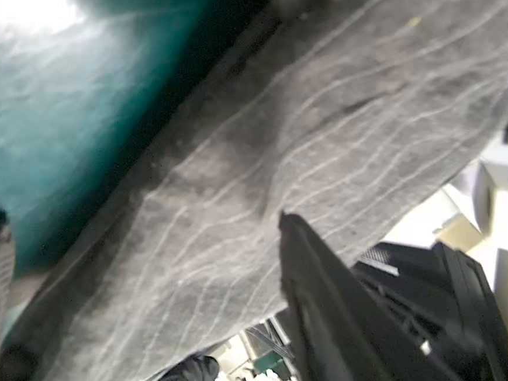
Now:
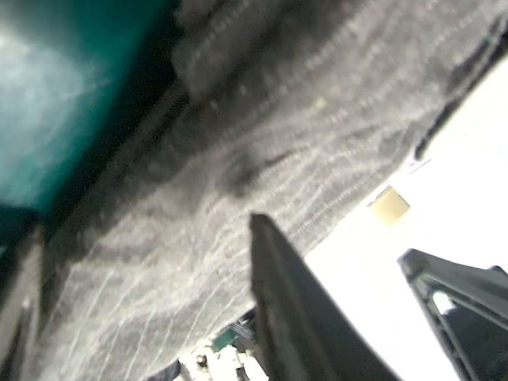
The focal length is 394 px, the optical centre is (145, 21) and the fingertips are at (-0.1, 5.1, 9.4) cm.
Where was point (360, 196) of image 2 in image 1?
[441, 172]
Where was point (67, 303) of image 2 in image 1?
[139, 232]
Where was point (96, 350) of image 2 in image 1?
[155, 305]
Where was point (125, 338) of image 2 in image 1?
[183, 299]
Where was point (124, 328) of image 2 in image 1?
[182, 288]
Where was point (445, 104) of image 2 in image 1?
out of view
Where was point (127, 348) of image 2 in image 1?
[185, 310]
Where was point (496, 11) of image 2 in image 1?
out of view
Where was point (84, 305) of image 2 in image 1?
[154, 239]
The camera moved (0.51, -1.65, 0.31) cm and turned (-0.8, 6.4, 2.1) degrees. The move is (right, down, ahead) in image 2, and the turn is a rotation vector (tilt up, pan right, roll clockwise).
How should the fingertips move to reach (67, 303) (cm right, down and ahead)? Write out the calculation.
In image 1: (139, 232)
Lens distortion: small
Without the rotation = (139, 232) rotated by (0.8, -6.4, -2.1) degrees = (103, 227)
Disparity in y = 227 − 303 = -76 px
Pixels from centre = 227 − 21 = 206 px
Depth = (focal length × move down − pixels from centre × move ahead) ÷ disparity = (394 × (-1.65) − 206 × 0.31) ÷ (-76) = (-650.1 − 63.86) ÷ (-76) = -713.96 ÷ (-76) = 9.4 cm
Right of the camera ≈ -1.9 cm
Down from the camera ≈ 6.3 cm
From the fingertips = (right, down, depth) − fingertips = (-1.9, 6.3, 9.4) − (-0.1, 5.1, 9.4) = (-1.8, 1.2, 0.0) cm
Between the fingers? maybe
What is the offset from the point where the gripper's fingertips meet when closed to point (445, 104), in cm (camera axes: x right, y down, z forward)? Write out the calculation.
In image 1: out of view, so can't triangulate
Depth by eye ≈ 11.0 cm
Right of the camera = (x − centre x) × depth ÷ focal length = (445 − 145) × 11.0 ÷ 394 = 8.4 cm
Down from the camera = (y − centre y) × depth ÷ focal length = (104 − 21) × 11.0 ÷ 394 = 2.3 cm
From the fingertips = (right, down, depth) − fingertips = (8.4, 2.3, 11.0) − (-0.1, 5.1, 9.4) = (8.5, -2.8, 1.6) cm
Between the fingers? no
